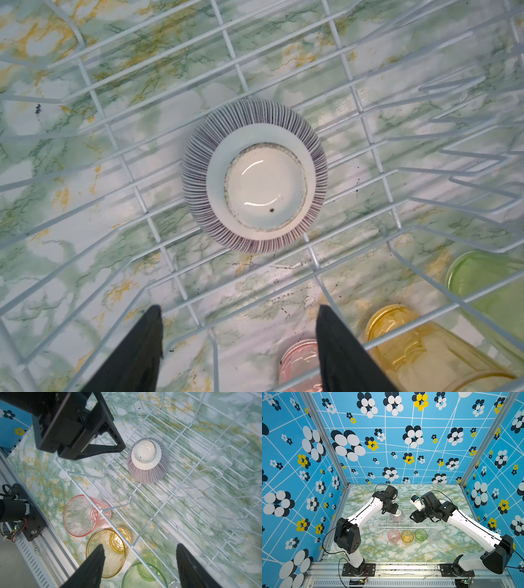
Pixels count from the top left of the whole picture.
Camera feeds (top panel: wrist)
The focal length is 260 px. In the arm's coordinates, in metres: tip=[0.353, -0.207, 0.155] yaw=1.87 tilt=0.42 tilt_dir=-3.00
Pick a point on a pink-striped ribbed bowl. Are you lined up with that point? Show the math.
Pink-striped ribbed bowl: pixel (254, 175)
Spot straight below the gripper: (226, 243)
Offset right in the image: about 0.016 m
Offset up in the image: about 0.045 m
Image right, in the arm's axes = (cos(yaw), sin(yaw)) = (cos(1.87), sin(1.87)) = (-0.295, 0.956)
Image up, in the arm's axes = (-sin(yaw), cos(yaw)) = (-0.956, -0.295)
Move = offset right * image right + offset up * image up = 0.016 * (-0.295, 0.956) + 0.045 * (-0.956, -0.295) = (-0.048, 0.002) m
Goal = tip + move = (0.353, -0.207) + (-0.048, 0.002) = (0.305, -0.205) m
Distance to move = sqrt((-0.048)^2 + 0.002^2) = 0.048 m
Lined up (within 0.02 m)? 0.048 >= 0.02, so no
